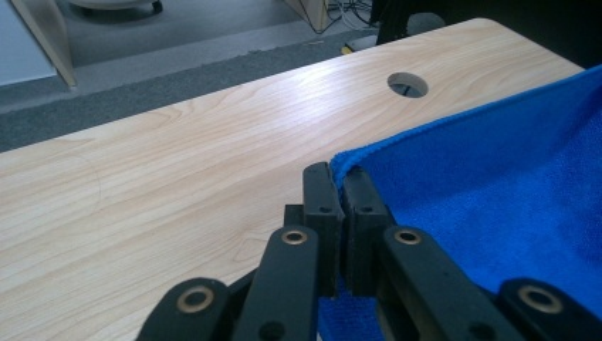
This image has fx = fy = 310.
deeper object, the point at (175, 257) vs the point at (378, 210) ... The point at (175, 257).
proximity winner the point at (442, 64) vs the point at (482, 125) ... The point at (482, 125).
more distant: the point at (349, 174) or the point at (146, 40) ... The point at (146, 40).
estimated depth of the point at (239, 147) ... 11.4 in.
